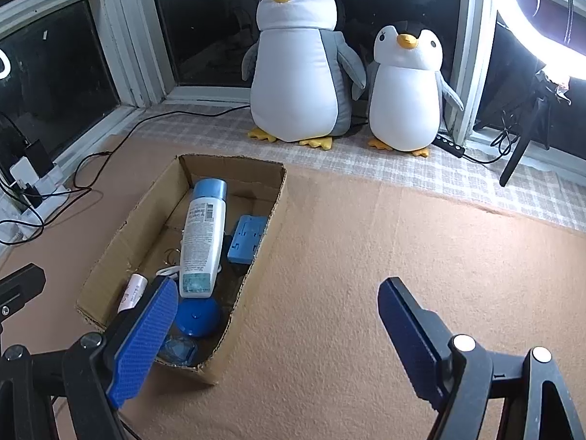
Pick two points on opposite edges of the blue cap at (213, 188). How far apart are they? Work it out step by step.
Real size ≈ 4.1 cm
Edge pixels: (193, 188), (226, 189)
Size in pixels = √((226 - 193)² + (189 - 188)²) = 33 px
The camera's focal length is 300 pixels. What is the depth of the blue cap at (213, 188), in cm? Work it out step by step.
Distance from the camera = focal length × real size / size in pixels = 300 × 4.1 / 33 = 37.3 cm
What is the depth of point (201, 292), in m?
0.288
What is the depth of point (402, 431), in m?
0.197
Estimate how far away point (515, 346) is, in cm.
22.4
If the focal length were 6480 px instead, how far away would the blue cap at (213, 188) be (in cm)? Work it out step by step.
Distance from the camera = focal length × real size / size in pixels = 6480 × 4.1 / 33 = 805.1 cm
